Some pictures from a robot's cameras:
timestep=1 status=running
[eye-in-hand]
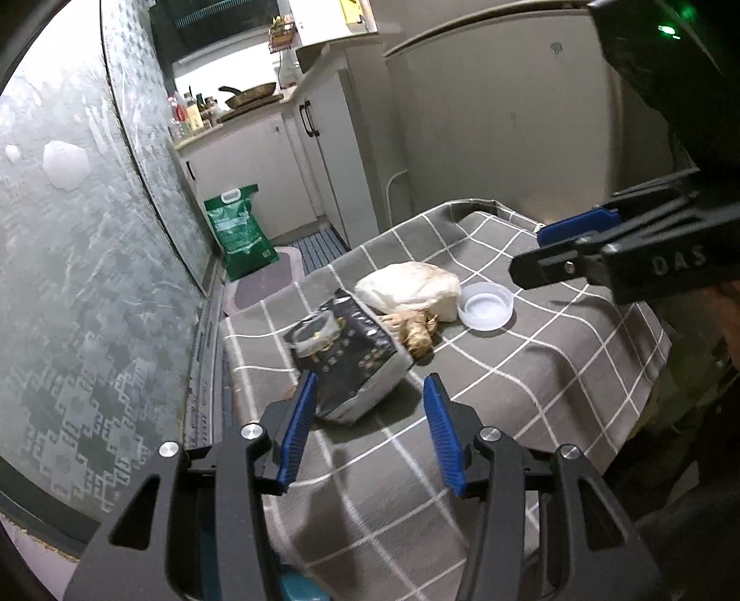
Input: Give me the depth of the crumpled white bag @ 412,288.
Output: I'd estimate 19.1 cm.
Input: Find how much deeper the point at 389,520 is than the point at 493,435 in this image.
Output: By about 2.3 cm.
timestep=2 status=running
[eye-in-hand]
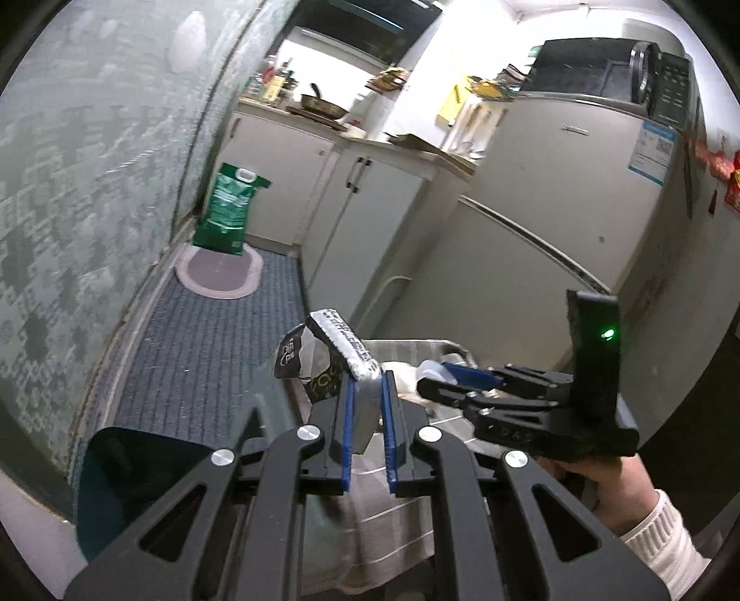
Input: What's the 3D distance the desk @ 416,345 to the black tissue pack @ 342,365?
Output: Around 26.9 cm.
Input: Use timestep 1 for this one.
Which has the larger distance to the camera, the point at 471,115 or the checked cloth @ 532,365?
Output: The point at 471,115 is the farther one.
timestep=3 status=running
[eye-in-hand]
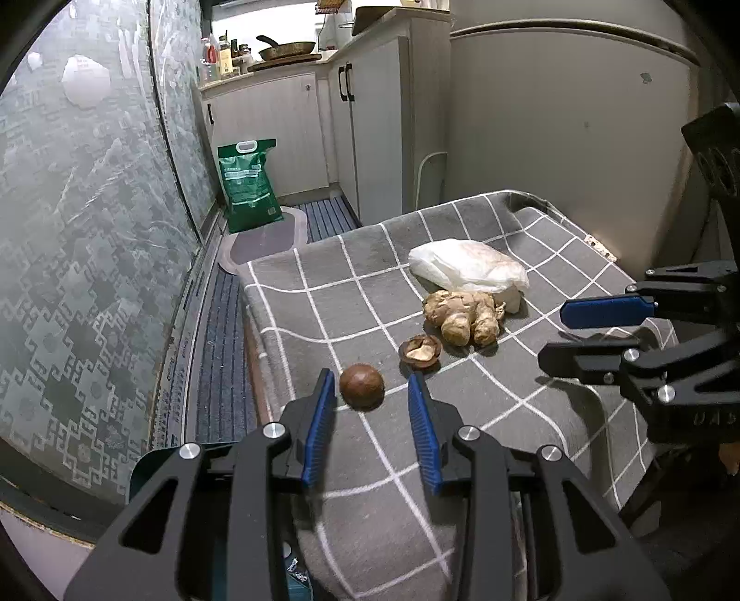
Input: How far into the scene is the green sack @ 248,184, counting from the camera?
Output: It's about 111.1 cm away.
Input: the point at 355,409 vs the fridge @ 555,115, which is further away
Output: It would be the fridge @ 555,115.
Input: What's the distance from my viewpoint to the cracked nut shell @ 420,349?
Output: It's 14.0 cm away.
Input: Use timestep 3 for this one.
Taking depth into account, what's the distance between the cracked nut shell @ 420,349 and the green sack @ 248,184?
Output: The distance is about 125.7 cm.
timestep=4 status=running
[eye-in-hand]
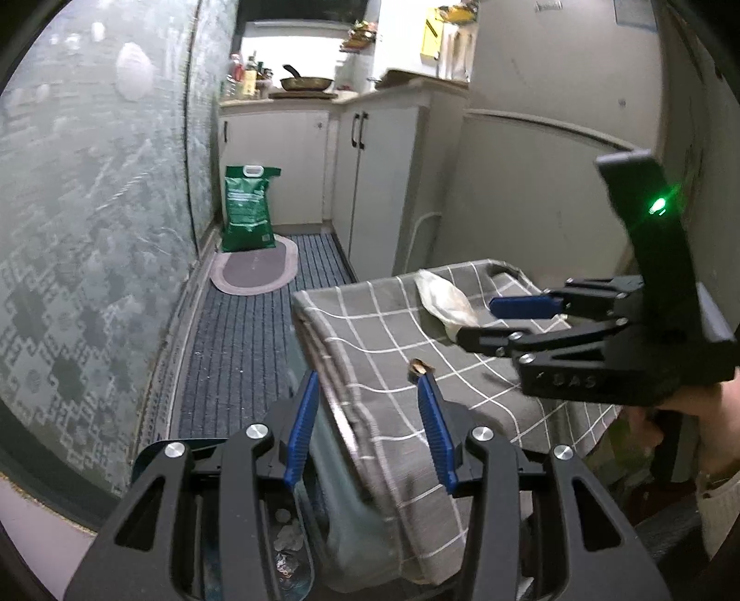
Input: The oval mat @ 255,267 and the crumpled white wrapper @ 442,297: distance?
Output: I get 107.9 cm.
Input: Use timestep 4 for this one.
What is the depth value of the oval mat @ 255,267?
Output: Depth: 117.0 cm.
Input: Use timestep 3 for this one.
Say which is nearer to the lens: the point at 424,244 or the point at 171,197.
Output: The point at 424,244, I think.
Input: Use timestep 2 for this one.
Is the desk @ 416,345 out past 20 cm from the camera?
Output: Yes
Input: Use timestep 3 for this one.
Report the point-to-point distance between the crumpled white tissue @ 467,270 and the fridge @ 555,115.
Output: Approximately 23.2 cm.
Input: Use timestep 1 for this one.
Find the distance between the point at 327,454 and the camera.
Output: Maybe 13.0 cm.
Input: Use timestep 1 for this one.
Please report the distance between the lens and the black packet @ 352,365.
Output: About 14.3 cm.
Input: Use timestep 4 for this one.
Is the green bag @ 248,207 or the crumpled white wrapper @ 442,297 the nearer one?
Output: Going with the crumpled white wrapper.
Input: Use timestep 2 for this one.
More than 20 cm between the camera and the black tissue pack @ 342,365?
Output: No
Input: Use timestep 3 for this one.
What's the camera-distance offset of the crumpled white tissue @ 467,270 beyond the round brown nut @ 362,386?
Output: Looks like 4.2 cm.
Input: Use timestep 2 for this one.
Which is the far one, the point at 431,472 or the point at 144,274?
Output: Probably the point at 144,274.
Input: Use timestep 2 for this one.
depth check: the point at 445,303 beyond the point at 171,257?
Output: No
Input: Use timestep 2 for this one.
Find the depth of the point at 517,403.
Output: 16.3 cm, roughly.
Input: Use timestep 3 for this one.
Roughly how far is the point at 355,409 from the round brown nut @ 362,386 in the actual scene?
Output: Straight line: 1.1 cm.
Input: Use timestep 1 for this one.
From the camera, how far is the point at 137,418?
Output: Roughly 38.6 cm from the viewpoint.
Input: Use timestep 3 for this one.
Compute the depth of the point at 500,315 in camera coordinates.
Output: It's roughly 15.0 cm from the lens.
